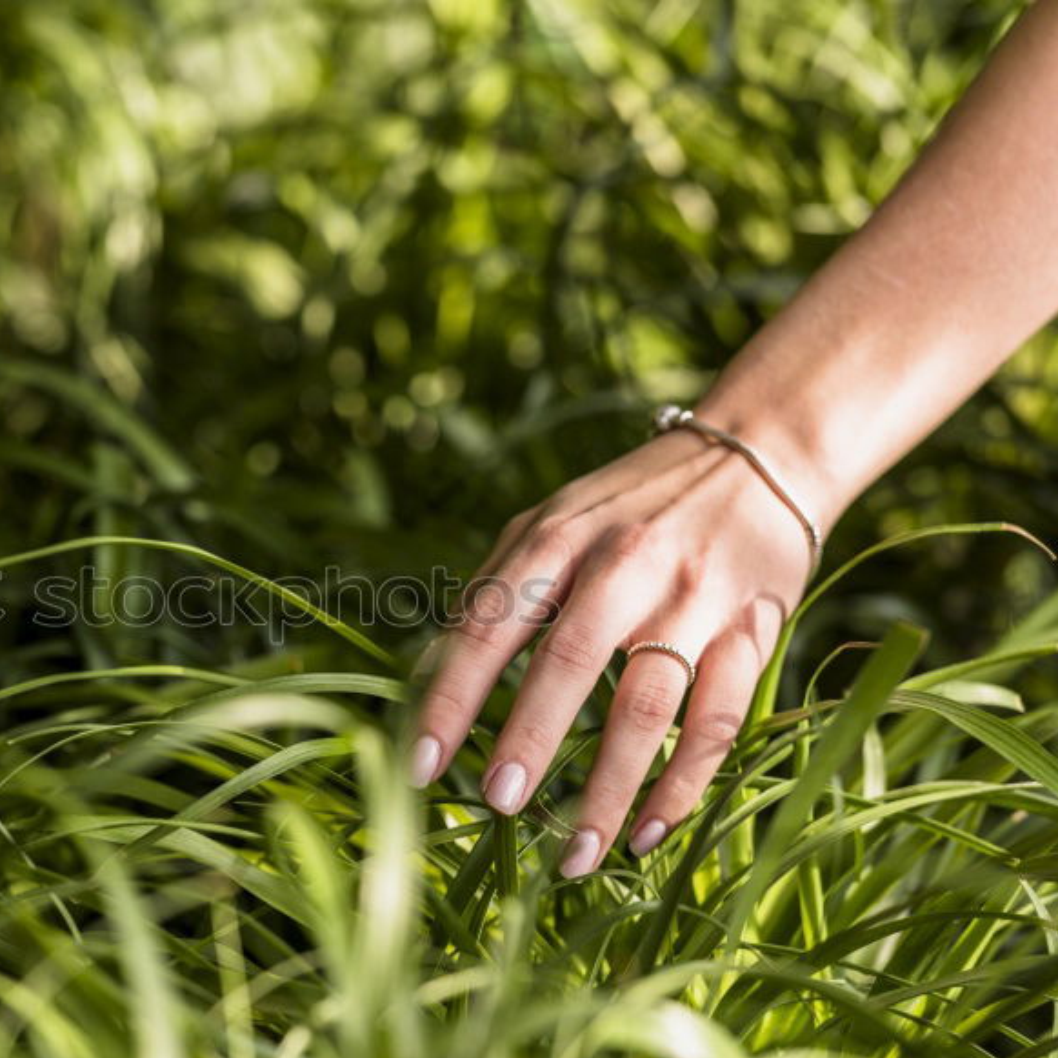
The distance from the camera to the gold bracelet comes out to 601 mm.
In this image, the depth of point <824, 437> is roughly 604 mm.
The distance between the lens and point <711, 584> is 582 mm.
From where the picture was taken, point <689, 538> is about 586 mm away.
